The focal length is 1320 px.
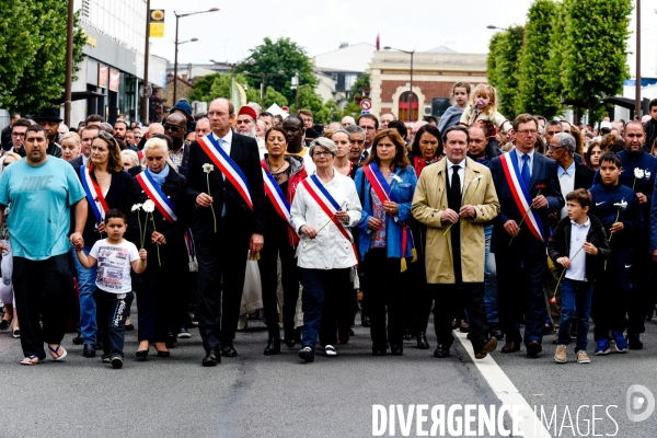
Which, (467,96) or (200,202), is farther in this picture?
(467,96)

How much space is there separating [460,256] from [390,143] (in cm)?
121

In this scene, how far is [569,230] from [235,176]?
2.98 metres

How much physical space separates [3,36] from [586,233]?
24.1m

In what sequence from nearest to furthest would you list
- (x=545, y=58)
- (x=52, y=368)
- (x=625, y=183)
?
(x=52, y=368)
(x=625, y=183)
(x=545, y=58)

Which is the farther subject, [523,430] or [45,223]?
[45,223]

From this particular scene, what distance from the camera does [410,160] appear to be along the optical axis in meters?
12.9

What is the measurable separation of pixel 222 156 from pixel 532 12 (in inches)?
2479

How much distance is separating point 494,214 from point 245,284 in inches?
128

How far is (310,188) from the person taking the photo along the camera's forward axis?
1145 cm

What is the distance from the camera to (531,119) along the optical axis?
39.0 ft

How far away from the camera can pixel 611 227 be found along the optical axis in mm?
12148

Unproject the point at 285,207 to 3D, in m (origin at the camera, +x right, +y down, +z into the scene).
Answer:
(-0.39, -0.10, 11.95)

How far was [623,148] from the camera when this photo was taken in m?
14.4

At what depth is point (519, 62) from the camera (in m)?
79.6

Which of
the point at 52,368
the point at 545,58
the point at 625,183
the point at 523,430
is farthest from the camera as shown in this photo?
the point at 545,58

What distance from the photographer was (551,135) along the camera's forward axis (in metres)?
15.6

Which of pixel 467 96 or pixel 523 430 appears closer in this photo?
pixel 523 430

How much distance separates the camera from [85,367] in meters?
11.0

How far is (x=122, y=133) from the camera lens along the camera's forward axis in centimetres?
1830

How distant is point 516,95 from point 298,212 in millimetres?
65513

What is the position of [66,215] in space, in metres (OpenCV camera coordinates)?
(-2.25, -0.03, 11.34)

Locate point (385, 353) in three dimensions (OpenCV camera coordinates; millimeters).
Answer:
(515, 1202, 11820)
